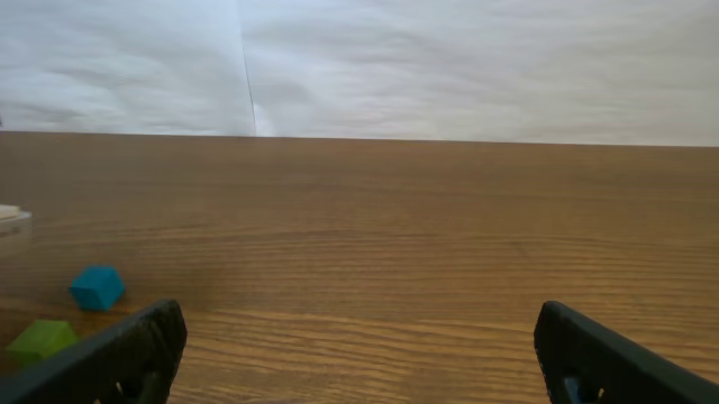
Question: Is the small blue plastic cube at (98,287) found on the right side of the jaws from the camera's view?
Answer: No.

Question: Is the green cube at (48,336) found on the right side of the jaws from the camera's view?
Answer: No.

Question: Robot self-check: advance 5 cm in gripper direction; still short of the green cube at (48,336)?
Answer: Yes.

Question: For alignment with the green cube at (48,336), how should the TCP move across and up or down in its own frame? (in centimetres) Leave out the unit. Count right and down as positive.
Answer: -22.6, 13.4

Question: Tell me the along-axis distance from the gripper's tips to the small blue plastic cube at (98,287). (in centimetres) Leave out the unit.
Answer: 16.4

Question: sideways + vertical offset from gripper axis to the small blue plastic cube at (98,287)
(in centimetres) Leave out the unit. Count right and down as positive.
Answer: -22.5, 13.6

